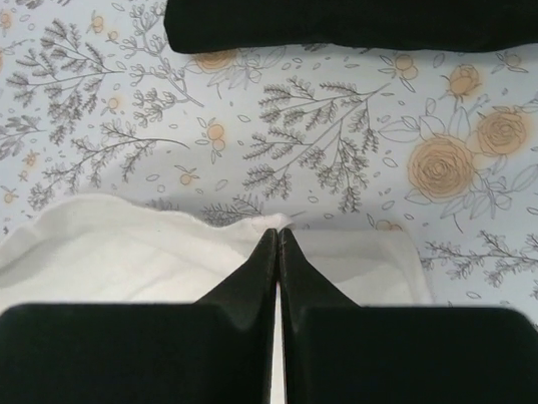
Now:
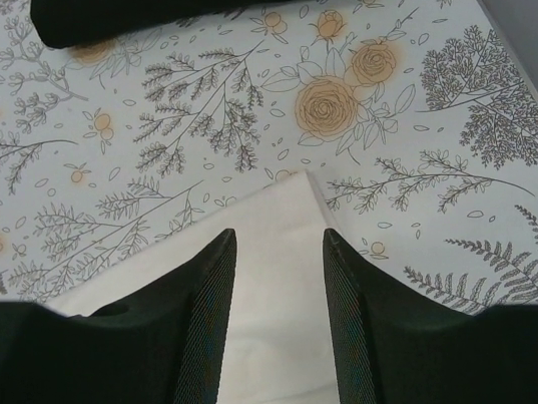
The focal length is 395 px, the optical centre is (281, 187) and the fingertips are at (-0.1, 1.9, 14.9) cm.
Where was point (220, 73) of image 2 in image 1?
[339, 109]
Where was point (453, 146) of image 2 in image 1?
out of view
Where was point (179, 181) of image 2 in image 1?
[282, 207]
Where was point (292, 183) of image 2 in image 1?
[392, 235]
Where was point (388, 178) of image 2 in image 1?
[487, 253]
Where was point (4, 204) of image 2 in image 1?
[118, 189]
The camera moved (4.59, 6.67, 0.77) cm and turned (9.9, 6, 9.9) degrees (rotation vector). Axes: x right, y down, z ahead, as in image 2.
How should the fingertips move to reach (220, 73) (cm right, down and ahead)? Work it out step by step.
In image 1: (339, 109)
Lens distortion: small
With the camera's turn undone = (339, 109) rotated by (-9.9, -6, -9.9) degrees = (289, 173)
Parallax in y = 173 − 73 = 100 px
Pixels from centre = 173 − 187 = -14 px
Depth = (focal length × move down − pixels from centre × move ahead) ÷ parallax = (395 × 6.67 − (-14) × 0.77) ÷ 100 = (2634.65 − (-10.78)) ÷ 100 = 2645.43 ÷ 100 = 26.5 cm
Right of the camera = (x − centre x) × depth ÷ focal length = (220 − 281) × 26.5 ÷ 395 = -4.1 cm
Down from the camera = (y − centre y) × depth ÷ focal length = (73 − 187) × 26.5 ÷ 395 = -7.6 cm
From the fingertips = (right, down, depth) − fingertips = (-4.1, -7.6, 26.5) − (-0.1, 1.9, 14.9) = (-4.0, -9.5, 11.6) cm
Between the fingers? no
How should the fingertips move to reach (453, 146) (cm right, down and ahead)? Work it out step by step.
In image 1: out of view, so can't triangulate
Depth by eye ≈ 23.1 cm
Right of the camera = (x − centre x) × depth ÷ focal length = (453 − 281) × 23.1 ÷ 395 = 10.1 cm
Down from the camera = (y − centre y) × depth ÷ focal length = (146 − 187) × 23.1 ÷ 395 = -2.4 cm
From the fingertips = (right, down, depth) − fingertips = (10.1, -2.4, 23.1) − (-0.1, 1.9, 14.9) = (10.2, -4.3, 8.2) cm
Between the fingers? no
